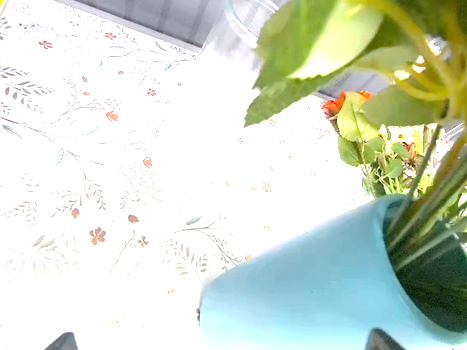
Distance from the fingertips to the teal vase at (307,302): 9.0 centimeters.
